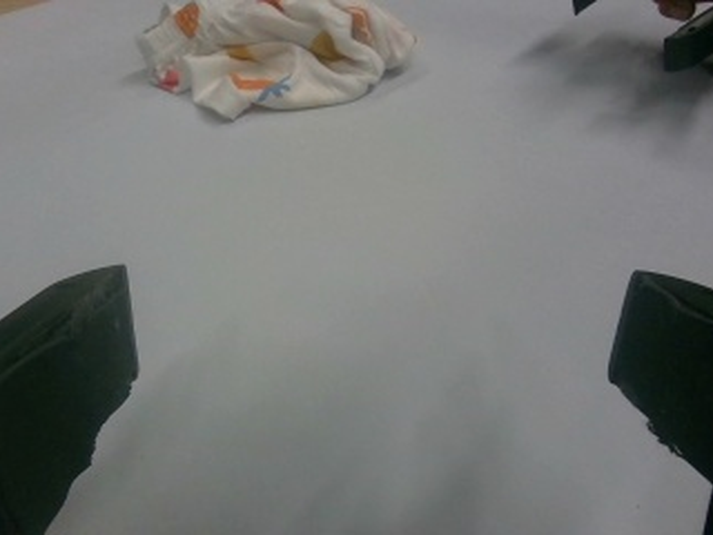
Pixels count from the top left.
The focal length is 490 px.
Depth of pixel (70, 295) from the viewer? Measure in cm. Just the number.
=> 7.1
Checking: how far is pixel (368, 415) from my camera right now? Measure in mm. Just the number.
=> 160
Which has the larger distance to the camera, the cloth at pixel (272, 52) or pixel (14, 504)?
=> cloth at pixel (272, 52)
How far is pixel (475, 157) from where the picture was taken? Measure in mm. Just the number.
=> 266
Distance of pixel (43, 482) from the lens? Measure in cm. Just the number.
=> 6.1
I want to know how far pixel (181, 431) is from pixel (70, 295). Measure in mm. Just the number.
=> 94
